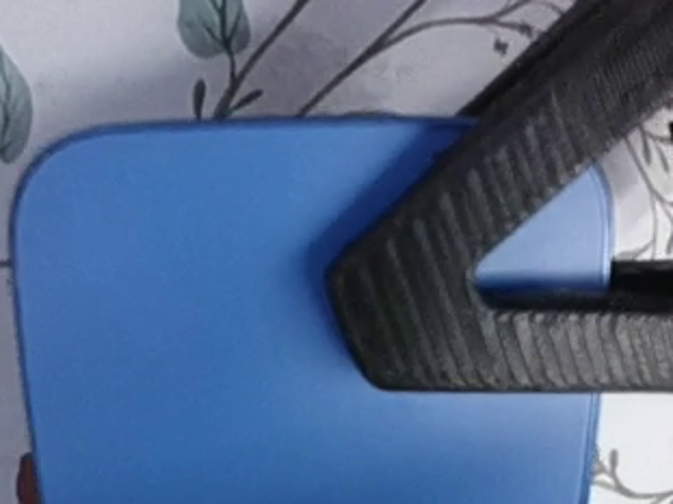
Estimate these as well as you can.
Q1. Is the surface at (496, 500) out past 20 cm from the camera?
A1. no

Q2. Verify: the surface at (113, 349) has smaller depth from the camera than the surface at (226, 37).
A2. yes

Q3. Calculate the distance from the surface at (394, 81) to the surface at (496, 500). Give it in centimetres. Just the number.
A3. 9.1

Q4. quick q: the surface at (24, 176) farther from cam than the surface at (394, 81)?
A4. no

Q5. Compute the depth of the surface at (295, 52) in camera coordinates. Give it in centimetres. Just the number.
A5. 14.2

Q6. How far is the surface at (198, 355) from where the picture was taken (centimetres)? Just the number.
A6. 8.1

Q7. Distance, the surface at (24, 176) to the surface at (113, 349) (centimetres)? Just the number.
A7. 2.2

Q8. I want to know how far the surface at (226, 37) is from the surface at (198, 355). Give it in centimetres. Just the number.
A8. 7.8

